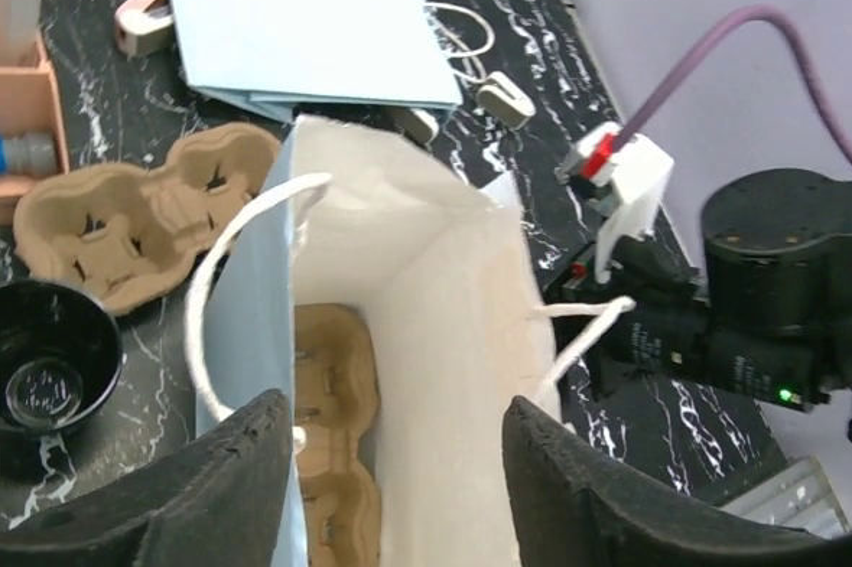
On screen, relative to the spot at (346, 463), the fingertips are higher.
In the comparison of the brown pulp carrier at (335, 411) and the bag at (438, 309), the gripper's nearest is the bag.
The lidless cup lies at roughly 41 centimeters from the camera.
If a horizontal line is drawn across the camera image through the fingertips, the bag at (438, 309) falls above it.
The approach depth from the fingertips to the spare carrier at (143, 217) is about 28 centimeters.
